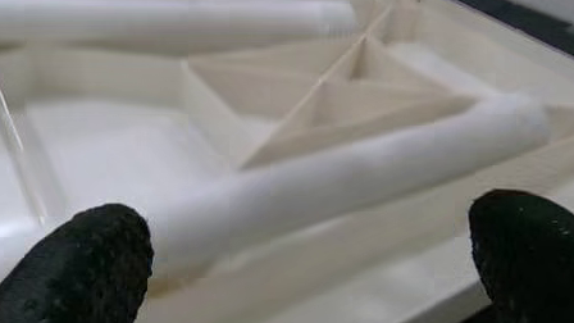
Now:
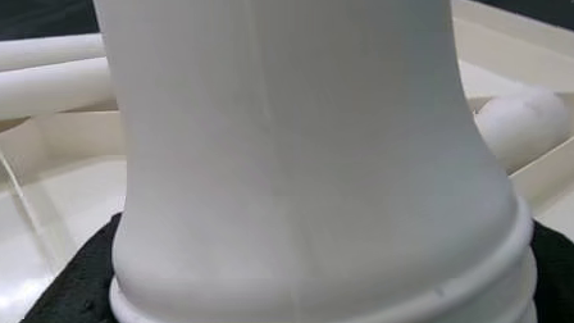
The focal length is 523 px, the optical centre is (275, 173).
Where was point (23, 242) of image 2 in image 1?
[3, 164]
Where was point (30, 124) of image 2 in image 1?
[24, 54]
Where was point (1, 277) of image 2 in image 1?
out of view
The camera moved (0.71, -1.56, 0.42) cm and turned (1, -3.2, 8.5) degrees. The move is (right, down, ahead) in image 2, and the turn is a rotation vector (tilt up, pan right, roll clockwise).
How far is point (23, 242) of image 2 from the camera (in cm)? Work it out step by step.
Match in image 1: (3, 164)
Lens distortion: small
With the camera's turn undone = (3, 164) rotated by (-1, 3.2, -8.5) degrees = (41, 210)
Disparity in y = 210 - 242 = -32 px
Pixels from centre = 210 - 173 = 37 px
Depth = (focal length * move down - pixels from centre * move ahead) / disparity = (523 * (-1.56) - 37 * 0.42) / (-32) = (-815.88 - 15.54) / (-32) = -831.42 / (-32) = 26.0 cm
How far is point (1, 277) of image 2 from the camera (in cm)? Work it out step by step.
Match in image 1: out of view, so can't triangulate
Depth ~ 24.3 cm
